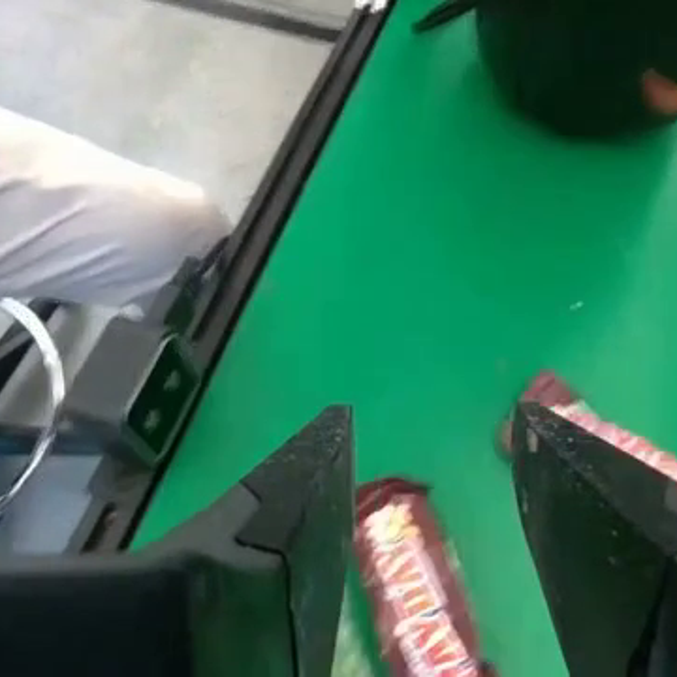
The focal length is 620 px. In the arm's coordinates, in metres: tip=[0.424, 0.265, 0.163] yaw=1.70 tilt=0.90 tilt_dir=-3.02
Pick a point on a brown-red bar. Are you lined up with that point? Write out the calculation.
Brown-red bar: at (412, 583)
Spot straight below the gripper: (394, 576)
Error right in the picture ≈ 0.007 m
Error up in the picture ≈ -0.003 m
Picture right, in the arm's axes = (cos(yaw), sin(yaw)) = (cos(1.70), sin(1.70)) = (-0.129, 0.992)
Picture up, in the arm's axes = (-sin(yaw), cos(yaw)) = (-0.992, -0.129)
Move = error right × picture right + error up × picture up = 0.007 × (-0.129, 0.992) + (-0.003) × (-0.992, -0.129) = (0.002, 0.007) m
Target = tip + move = (0.424, 0.265) + (0.002, 0.007) = (0.426, 0.272) m
Distance to move = √(0.002² + 0.007²) = 0.007 m
Lined up (within 0.02 m)? 0.007 < 0.02, so yes
